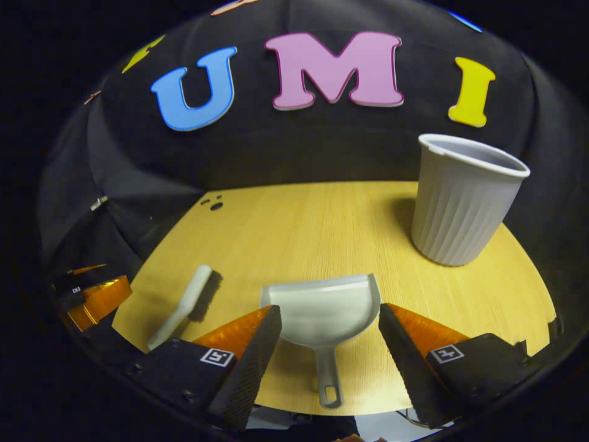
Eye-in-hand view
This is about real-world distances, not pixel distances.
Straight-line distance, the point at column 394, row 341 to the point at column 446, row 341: 1.3 inches.
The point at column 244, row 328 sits 4.0 inches from the camera.
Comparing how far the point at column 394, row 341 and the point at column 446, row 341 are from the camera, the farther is the point at column 394, row 341.
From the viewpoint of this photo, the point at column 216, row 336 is 3.5 inches away.
